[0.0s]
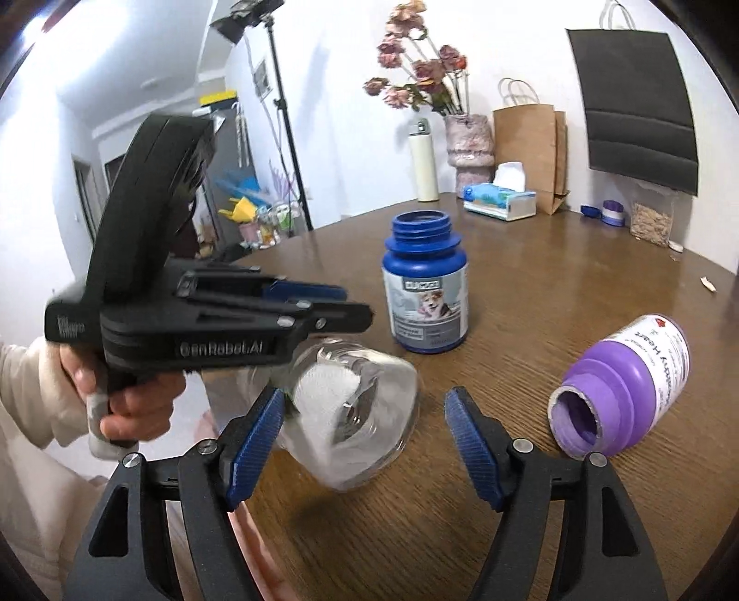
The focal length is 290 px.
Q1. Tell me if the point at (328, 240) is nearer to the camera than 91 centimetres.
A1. yes

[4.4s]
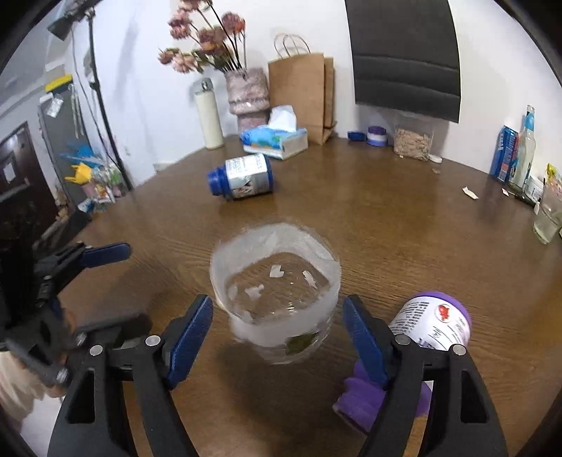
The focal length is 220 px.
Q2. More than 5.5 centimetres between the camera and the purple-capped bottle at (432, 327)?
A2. yes

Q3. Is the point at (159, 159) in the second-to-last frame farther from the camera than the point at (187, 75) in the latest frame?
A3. no

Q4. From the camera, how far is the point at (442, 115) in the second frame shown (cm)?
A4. 30.0

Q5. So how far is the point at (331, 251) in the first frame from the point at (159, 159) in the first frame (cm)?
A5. 40.2

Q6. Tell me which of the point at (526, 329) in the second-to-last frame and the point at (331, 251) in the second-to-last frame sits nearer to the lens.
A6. point at (526, 329) in the second-to-last frame

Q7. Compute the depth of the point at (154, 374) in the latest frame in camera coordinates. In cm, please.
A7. 5.2

